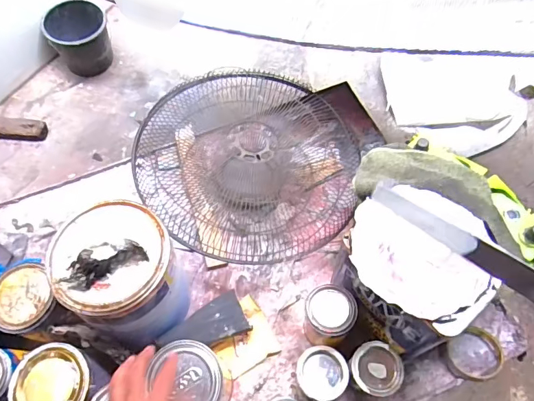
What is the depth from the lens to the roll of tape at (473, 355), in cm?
66.1
